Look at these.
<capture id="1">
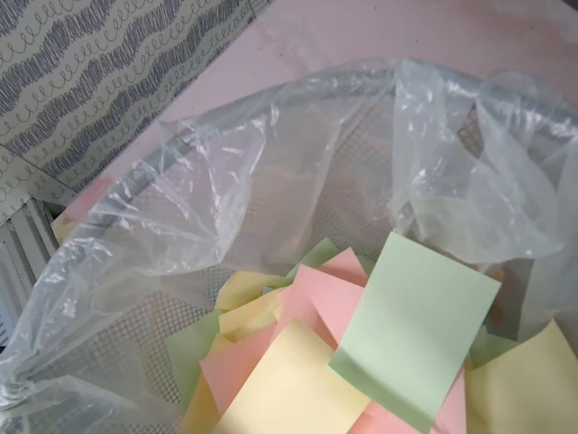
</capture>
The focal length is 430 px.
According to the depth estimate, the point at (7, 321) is 51.7 cm from the camera.
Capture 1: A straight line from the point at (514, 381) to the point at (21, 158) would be 58.6 cm long.
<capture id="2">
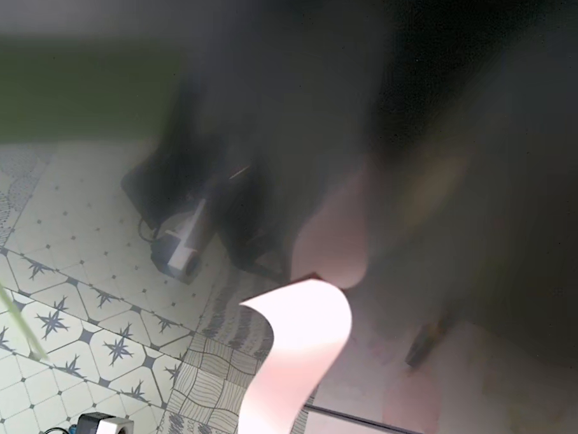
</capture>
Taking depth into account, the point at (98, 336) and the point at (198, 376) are 18.8 cm apart.
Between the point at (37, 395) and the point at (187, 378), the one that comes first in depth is the point at (37, 395).
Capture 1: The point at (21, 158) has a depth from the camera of 54.4 cm.
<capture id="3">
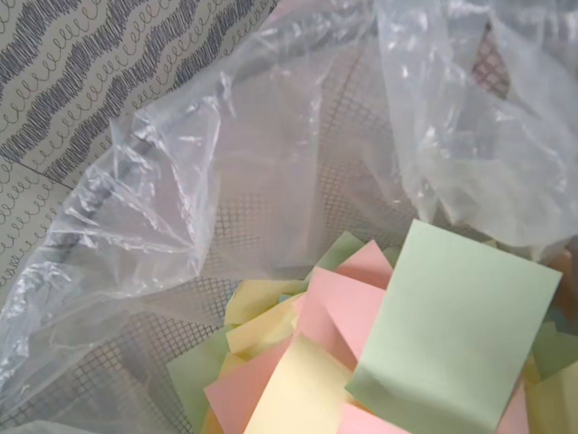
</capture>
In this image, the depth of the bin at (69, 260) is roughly 14.5 cm.
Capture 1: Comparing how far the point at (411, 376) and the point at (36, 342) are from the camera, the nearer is the point at (36, 342).
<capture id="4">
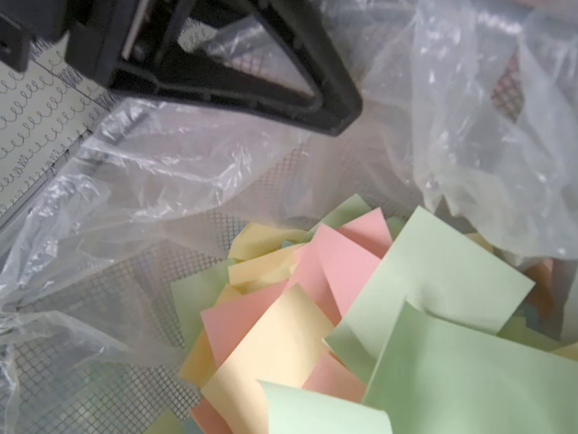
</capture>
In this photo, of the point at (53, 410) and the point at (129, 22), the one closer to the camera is the point at (129, 22).
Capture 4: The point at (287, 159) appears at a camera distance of 17.2 cm.
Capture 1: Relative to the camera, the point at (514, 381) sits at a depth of 17.7 cm.
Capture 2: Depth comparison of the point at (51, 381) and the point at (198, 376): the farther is the point at (198, 376).
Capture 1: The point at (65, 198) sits 62.0 cm from the camera.
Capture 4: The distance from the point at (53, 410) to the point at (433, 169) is 16.8 cm.
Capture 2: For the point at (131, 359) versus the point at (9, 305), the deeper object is the point at (131, 359).
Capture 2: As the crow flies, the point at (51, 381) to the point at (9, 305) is 13.9 cm.
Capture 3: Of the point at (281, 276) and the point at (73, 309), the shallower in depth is the point at (73, 309).
